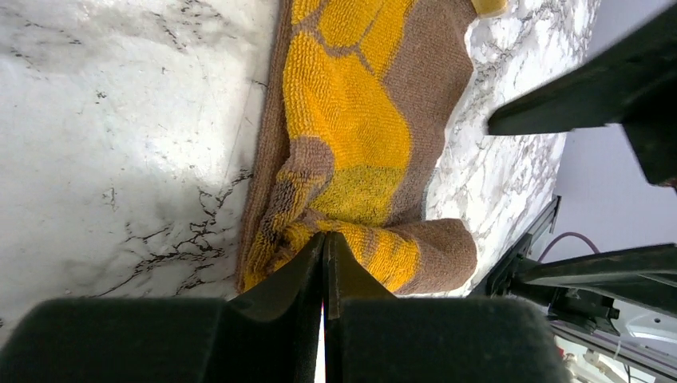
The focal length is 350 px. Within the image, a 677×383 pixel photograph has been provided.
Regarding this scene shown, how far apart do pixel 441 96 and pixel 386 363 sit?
0.192 meters

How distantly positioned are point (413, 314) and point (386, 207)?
15.7 centimetres

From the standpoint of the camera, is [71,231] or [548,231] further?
[548,231]

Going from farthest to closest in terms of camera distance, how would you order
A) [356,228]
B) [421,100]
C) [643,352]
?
[643,352] → [421,100] → [356,228]

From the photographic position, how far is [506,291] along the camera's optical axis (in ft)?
1.758

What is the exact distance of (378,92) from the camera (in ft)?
0.525

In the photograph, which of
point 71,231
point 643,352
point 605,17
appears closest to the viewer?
point 71,231

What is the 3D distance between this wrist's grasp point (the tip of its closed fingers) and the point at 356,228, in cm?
1.6

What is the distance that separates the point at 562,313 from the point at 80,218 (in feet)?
1.843

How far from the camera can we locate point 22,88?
0.264 ft

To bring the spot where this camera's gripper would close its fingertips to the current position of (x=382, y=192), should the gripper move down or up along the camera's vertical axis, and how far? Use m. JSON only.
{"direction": "up", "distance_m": 0.020}

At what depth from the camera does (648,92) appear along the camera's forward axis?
0.159 m

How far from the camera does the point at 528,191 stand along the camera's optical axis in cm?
52.4

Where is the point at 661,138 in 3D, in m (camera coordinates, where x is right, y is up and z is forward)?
(0.155, 0.028, 0.166)

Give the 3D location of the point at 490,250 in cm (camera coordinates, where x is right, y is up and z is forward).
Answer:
(19.4, -7.2, 44.8)

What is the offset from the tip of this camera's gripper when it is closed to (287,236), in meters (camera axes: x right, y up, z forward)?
(-0.014, 0.003, -0.014)

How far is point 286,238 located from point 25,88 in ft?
0.285

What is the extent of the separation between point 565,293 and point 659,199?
0.339 metres

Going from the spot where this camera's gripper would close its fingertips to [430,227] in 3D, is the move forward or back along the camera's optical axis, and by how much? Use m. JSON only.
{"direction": "forward", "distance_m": 0.045}

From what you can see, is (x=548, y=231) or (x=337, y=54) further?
(x=548, y=231)

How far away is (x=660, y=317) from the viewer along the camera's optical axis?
1.291ft

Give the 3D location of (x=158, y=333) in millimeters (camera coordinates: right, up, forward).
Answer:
(-17, -13, 32)

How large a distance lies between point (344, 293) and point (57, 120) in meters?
0.084

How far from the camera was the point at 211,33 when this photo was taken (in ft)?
0.361

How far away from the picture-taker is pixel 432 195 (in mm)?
268

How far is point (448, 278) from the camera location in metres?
0.187

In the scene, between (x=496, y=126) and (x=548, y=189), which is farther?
(x=548, y=189)
